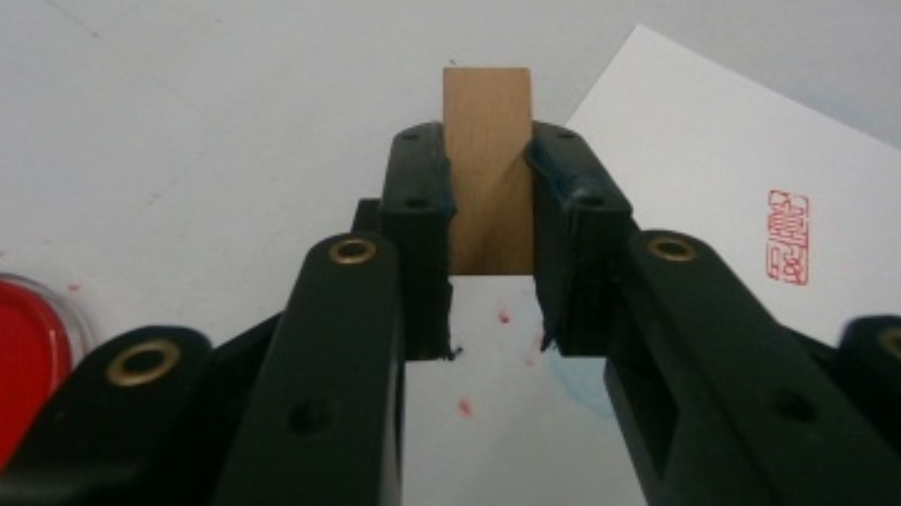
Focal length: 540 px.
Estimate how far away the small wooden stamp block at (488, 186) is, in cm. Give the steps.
Real size: about 4.0 cm
Opposite edges: (488, 68), (488, 274)
Apparent size = 274 - 68 = 206 px
Depth = focal length * real size / apparent size = 540 * 4.0 / 206 = 10.5 cm
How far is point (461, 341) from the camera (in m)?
0.168
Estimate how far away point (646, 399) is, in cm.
7.6
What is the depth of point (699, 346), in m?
0.060
